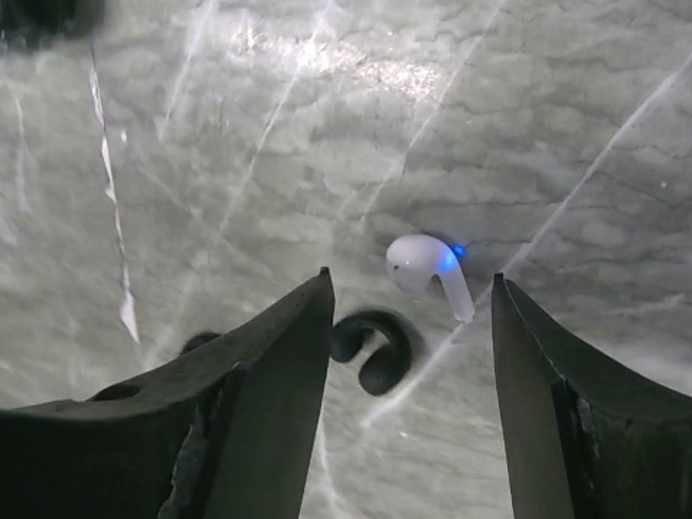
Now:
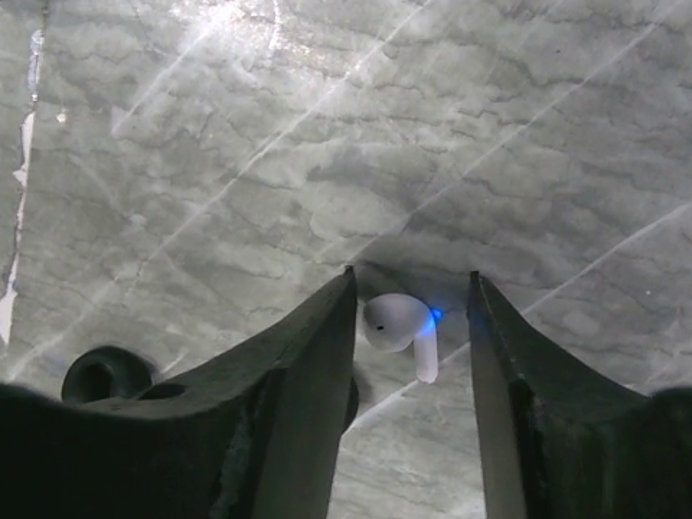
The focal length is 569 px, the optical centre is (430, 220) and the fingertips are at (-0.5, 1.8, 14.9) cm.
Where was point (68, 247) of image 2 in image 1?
[156, 247]
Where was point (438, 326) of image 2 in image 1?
[463, 264]
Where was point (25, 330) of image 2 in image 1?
[146, 329]
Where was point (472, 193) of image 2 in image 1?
[453, 118]
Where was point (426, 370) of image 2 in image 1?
[462, 310]
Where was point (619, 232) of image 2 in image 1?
[609, 124]
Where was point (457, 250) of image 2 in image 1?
[457, 180]
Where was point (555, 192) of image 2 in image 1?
[531, 97]
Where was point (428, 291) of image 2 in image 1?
[444, 228]
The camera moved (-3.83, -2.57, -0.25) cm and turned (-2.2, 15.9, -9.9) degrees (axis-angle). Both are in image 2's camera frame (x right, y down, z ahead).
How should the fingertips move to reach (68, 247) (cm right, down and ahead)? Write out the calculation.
Same point in image 1: (156, 247)
Lens distortion: small
With the camera's turn undone = (156, 247) rotated by (2.2, -15.9, 9.9) degrees = (-74, 156)
Parallax in x = -74 - 68 = -142 px
Pixels from centre = -74 - 430 = -504 px
Depth = (focal length * move right - pixels from centre * move ahead) / parallax = (569 * (-3.83) - (-504) * (-0.25)) / (-142) = (-2179.27 - 126) / (-142) = -2305.27 / (-142) = 16.2 cm
Right of the camera = (x - centre x) * depth / focal length = (68 - 430) * 16.2 / 569 = -10.3 cm
Down from the camera = (y - centre y) * depth / focal length = (247 - 220) * 16.2 / 569 = 0.8 cm
From the fingertips = (right, down, depth) - fingertips = (-10.3, 0.8, 16.2) - (-0.5, 1.8, 14.9) = (-9.8, -1.0, 1.3) cm
Would closing now pinch that exact spot? no
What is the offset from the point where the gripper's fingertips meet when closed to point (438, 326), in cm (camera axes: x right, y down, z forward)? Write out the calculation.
Same point in image 1: (463, 264)
Lens distortion: small
With the camera's turn undone = (463, 264) rotated by (2.2, -15.9, 9.9) degrees = (297, 234)
Parallax in x = 297 - 438 = -141 px
Pixels from centre = 297 - 430 = -133 px
Depth = (focal length * move right - pixels from centre * move ahead) / parallax = (569 * (-3.83) - (-133) * (-0.25)) / (-141) = (-2179.27 - 33.25) / (-141) = -2212.52 / (-141) = 15.7 cm
Right of the camera = (x - centre x) * depth / focal length = (438 - 430) * 15.7 / 569 = 0.2 cm
Down from the camera = (y - centre y) * depth / focal length = (326 - 220) * 15.7 / 569 = 2.9 cm
From the fingertips = (right, down, depth) - fingertips = (0.2, 2.9, 15.7) - (-0.5, 1.8, 14.9) = (0.7, 1.1, 0.8) cm
Would closing now pinch that exact spot? maybe
